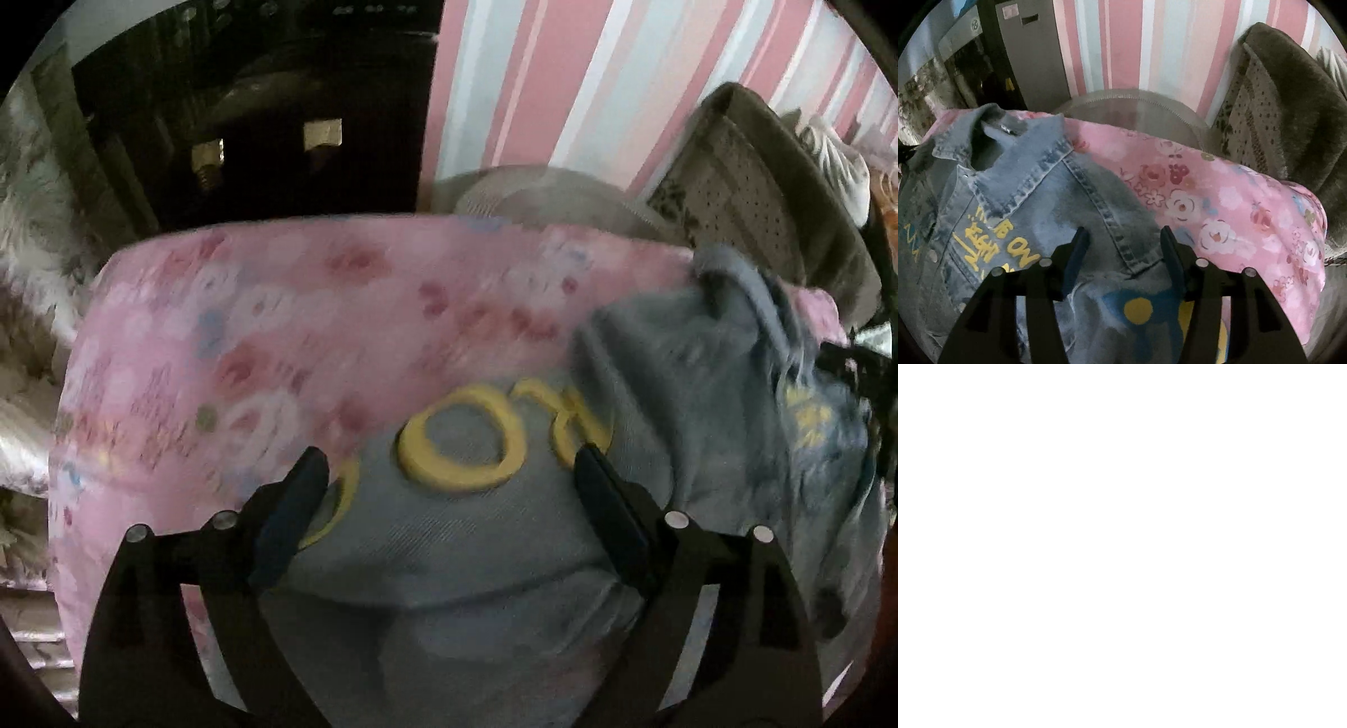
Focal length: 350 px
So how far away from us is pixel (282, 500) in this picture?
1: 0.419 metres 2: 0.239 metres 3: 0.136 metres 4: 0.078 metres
4
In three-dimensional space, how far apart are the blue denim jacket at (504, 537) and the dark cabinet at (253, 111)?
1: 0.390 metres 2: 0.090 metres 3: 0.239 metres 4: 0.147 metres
1
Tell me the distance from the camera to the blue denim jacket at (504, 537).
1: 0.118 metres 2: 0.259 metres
1
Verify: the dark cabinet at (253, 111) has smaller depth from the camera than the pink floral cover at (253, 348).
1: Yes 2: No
2
